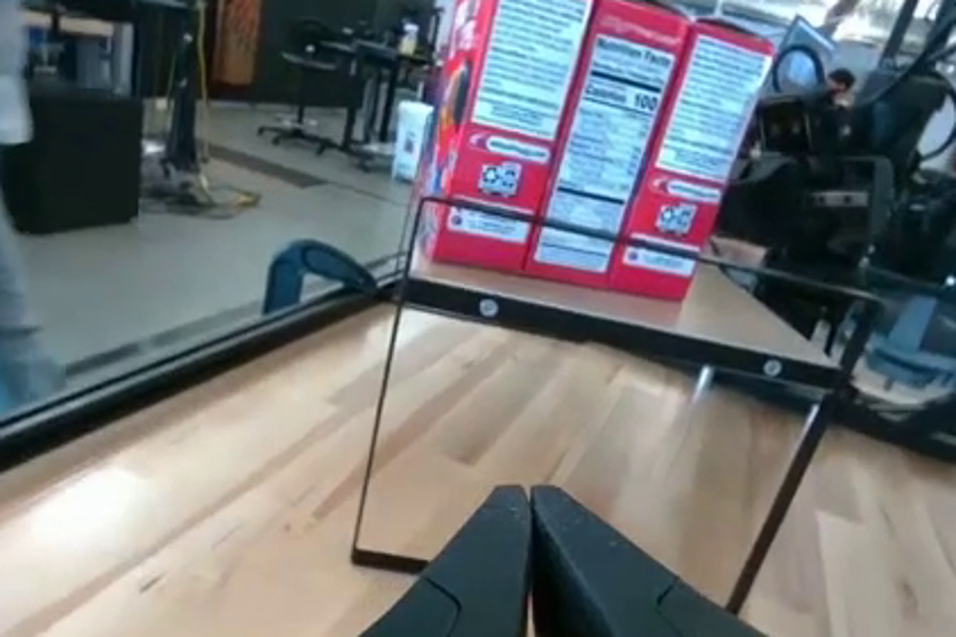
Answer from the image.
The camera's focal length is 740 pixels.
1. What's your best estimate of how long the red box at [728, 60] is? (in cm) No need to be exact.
12 cm
